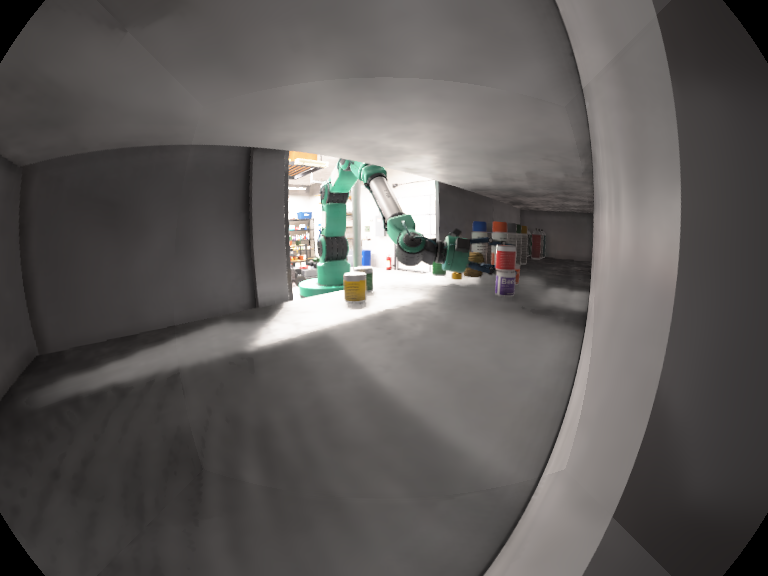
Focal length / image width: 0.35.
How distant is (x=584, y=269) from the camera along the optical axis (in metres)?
1.090

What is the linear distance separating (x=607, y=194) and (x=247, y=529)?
0.230 m

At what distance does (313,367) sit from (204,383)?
128 millimetres

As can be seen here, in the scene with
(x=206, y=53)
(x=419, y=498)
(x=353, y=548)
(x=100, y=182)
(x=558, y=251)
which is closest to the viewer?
(x=353, y=548)

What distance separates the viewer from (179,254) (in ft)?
1.401

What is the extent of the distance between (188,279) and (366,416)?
472mm

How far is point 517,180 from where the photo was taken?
80.6 cm

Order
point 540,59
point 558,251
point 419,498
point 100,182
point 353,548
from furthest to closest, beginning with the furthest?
point 558,251 → point 100,182 → point 540,59 → point 419,498 → point 353,548

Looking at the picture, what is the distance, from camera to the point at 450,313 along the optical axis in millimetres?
480

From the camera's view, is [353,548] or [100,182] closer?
[353,548]

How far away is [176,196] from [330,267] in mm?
888

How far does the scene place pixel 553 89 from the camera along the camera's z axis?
0.224 m

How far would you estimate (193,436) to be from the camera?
154mm

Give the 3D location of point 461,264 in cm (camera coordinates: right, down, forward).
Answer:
(20.9, -6.3, 70.2)

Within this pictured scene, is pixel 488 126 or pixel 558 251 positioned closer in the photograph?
pixel 488 126

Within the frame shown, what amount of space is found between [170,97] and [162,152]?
238mm

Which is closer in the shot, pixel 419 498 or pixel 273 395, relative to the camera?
pixel 419 498

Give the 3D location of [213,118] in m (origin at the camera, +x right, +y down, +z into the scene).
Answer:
(-0.260, -0.258, 0.292)

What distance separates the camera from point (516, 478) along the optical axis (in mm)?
126

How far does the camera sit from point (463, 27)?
151mm

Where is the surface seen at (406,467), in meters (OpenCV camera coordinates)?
(0.015, 0.118, 0.149)

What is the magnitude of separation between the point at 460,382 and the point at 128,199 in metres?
0.629

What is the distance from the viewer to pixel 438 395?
232mm
